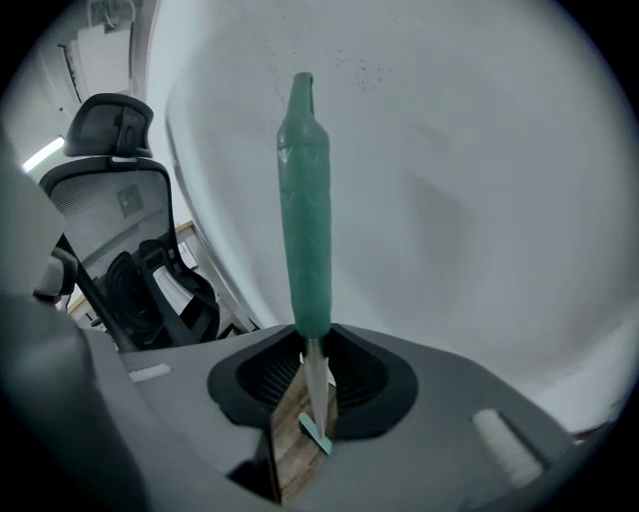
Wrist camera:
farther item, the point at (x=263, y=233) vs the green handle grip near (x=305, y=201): the point at (x=263, y=233)
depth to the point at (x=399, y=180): 7.7 cm
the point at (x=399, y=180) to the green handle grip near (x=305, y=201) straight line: 5.9 cm
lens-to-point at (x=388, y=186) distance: 8.5 cm
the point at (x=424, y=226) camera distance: 8.2 cm
